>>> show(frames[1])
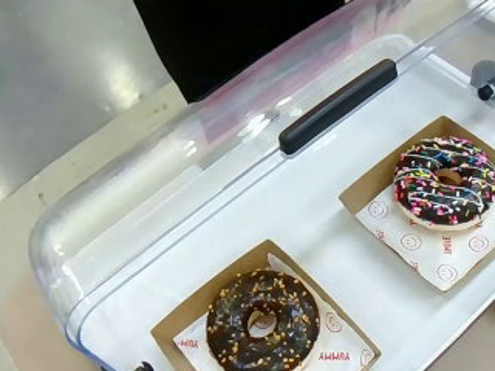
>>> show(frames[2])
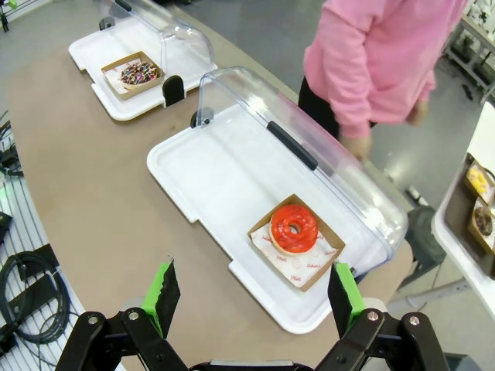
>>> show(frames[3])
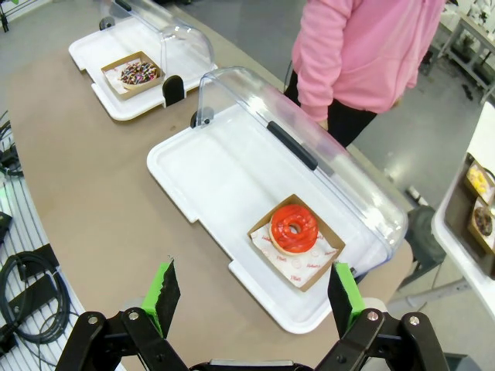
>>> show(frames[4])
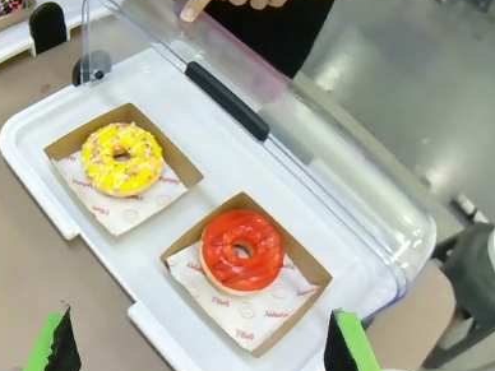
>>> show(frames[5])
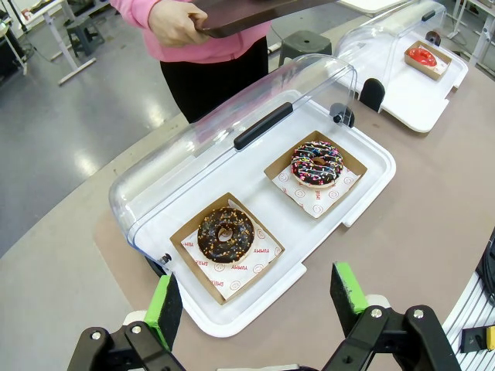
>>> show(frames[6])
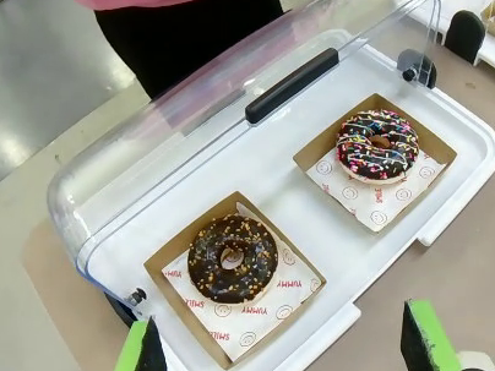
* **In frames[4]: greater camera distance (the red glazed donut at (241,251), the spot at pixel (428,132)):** spot at pixel (428,132)
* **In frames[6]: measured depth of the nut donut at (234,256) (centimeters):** 44.9
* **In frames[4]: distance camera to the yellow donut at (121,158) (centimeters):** 52.8
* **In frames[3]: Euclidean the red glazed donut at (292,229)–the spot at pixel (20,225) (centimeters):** 70.2
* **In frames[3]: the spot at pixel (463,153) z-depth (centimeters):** 220.0
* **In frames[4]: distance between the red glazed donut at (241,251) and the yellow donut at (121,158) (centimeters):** 18.0
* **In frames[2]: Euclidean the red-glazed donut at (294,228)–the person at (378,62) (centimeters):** 41.0
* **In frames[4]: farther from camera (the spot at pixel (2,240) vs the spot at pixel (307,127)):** spot at pixel (2,240)
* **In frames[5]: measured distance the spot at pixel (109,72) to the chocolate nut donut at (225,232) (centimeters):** 261.7
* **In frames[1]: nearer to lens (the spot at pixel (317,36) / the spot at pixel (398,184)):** spot at pixel (317,36)
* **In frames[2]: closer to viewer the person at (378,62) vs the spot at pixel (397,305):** person at (378,62)
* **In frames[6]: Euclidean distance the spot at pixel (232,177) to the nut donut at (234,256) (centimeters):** 10.9
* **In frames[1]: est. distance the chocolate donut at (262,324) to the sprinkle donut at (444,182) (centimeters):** 19.8
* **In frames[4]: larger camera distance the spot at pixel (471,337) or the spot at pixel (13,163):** spot at pixel (471,337)
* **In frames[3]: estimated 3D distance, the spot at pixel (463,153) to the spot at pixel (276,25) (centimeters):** 236.3
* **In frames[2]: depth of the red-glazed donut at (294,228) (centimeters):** 50.5
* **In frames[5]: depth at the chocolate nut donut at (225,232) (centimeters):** 46.1
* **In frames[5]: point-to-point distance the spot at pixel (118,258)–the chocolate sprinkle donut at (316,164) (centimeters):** 39.5
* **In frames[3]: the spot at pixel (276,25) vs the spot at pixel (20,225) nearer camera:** spot at pixel (20,225)
